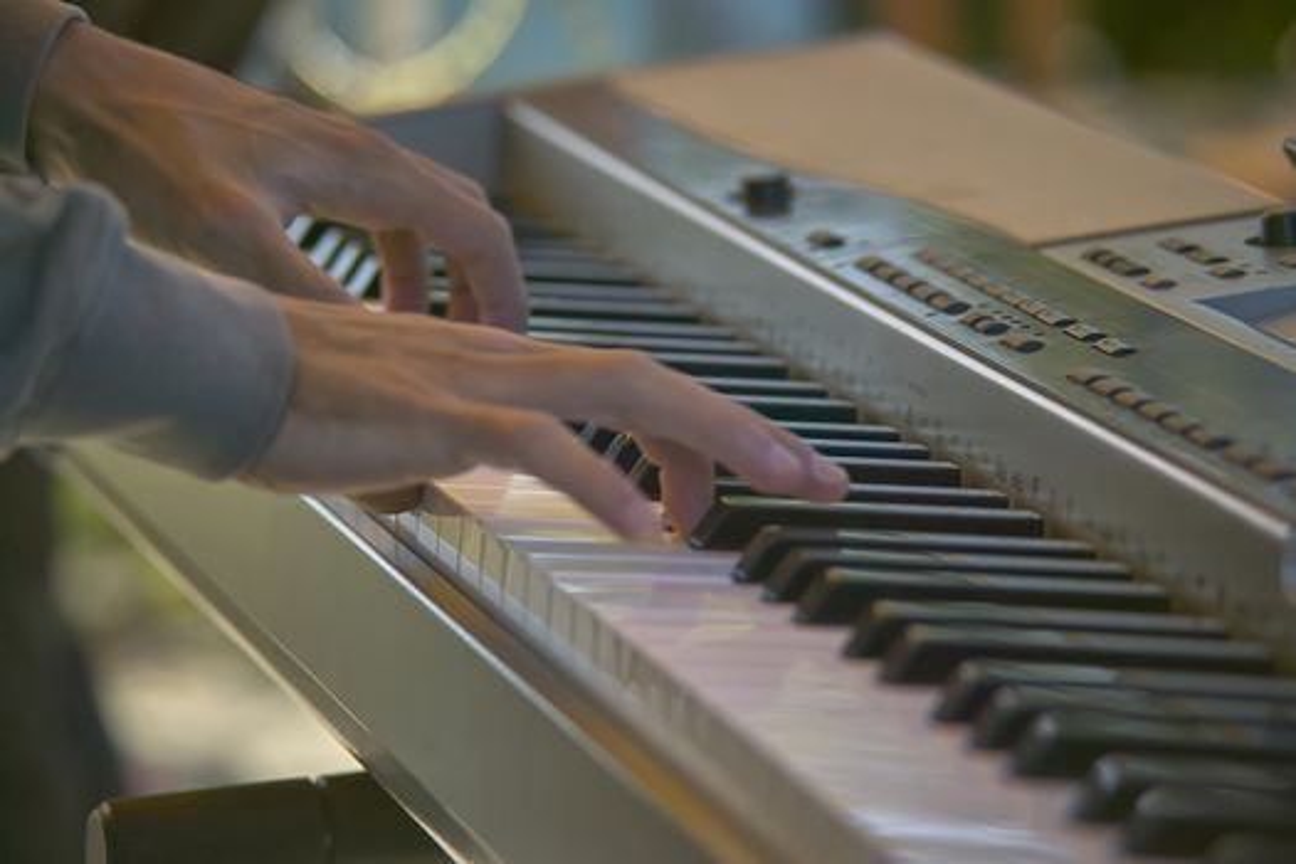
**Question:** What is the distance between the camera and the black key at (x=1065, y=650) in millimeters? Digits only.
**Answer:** 872

